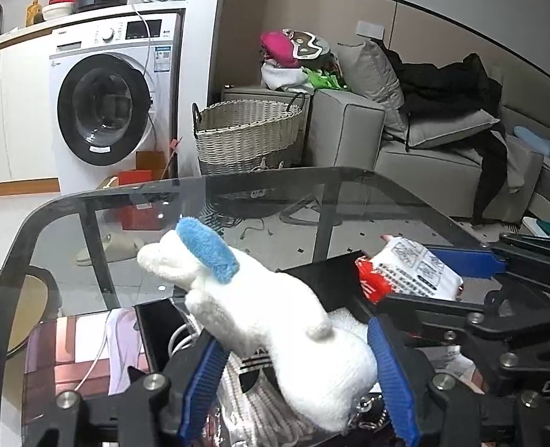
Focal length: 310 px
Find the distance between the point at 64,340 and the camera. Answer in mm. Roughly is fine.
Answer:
216 millimetres, roughly.
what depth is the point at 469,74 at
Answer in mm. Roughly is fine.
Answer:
About 1356 millimetres from the camera.
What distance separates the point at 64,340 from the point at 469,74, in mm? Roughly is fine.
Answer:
Straight line: 1941 millimetres.
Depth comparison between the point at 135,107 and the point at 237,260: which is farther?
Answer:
The farther one is the point at 135,107.
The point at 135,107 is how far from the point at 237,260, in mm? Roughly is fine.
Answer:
Somewhere around 1210 millimetres.
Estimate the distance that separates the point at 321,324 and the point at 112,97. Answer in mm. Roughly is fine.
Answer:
Roughly 1427 millimetres.
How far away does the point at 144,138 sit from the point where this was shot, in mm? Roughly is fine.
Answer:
About 1229 millimetres from the camera.
